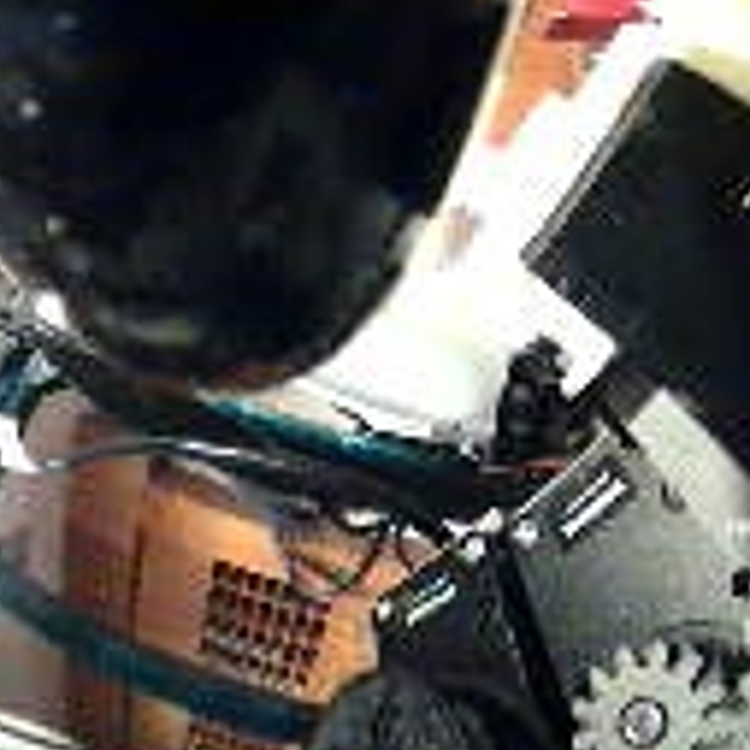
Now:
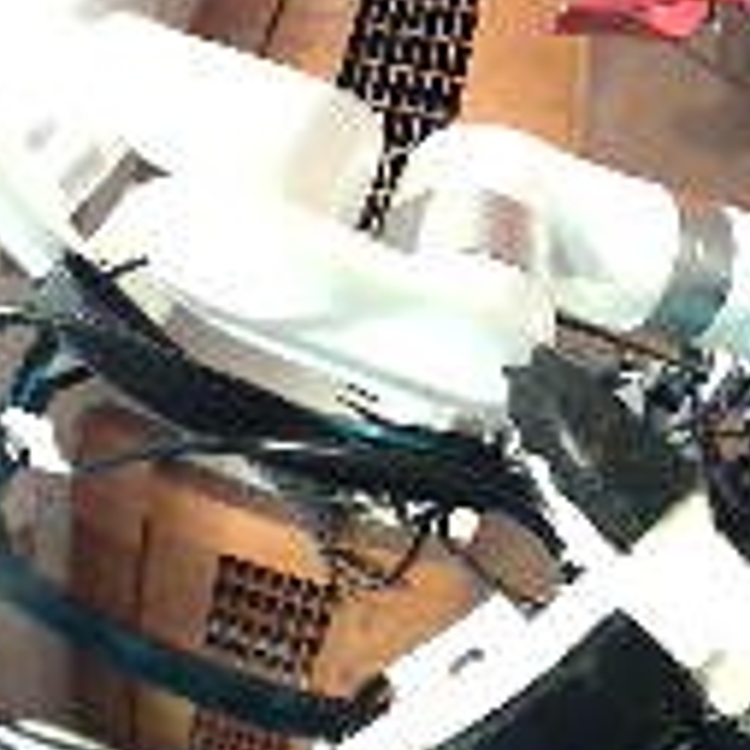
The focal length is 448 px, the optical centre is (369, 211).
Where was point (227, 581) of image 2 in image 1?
[221, 588]
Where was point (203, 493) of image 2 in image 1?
[197, 500]
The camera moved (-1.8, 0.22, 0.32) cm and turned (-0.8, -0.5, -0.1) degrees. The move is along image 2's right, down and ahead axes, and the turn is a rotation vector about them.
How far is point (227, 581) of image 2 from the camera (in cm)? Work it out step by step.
Same point in image 1: (221, 588)
Lens distortion: too large to triangulate
Depth: about 237.9 cm
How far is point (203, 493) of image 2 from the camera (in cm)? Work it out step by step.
Same point in image 1: (197, 500)
Lens distortion: too large to triangulate
Depth: about 252.1 cm
